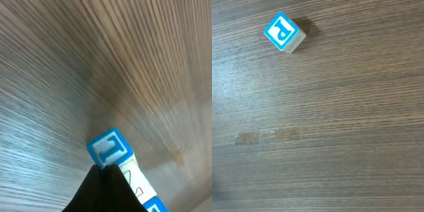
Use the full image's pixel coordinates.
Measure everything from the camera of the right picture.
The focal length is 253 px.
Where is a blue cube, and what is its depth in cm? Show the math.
Location: (283, 32)
Endpoints: (270, 22), (297, 45)
Span in pixels = √((297 − 270)² + (45 − 22)²) = 35 px
Actual span ≈ 3.8 cm
Depth = focal length × actual span ÷ span in pixels = 253 × 3.8 ÷ 35 = 27.5 cm
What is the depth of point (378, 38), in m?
0.27
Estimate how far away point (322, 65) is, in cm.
29.0
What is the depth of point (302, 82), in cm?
29.9
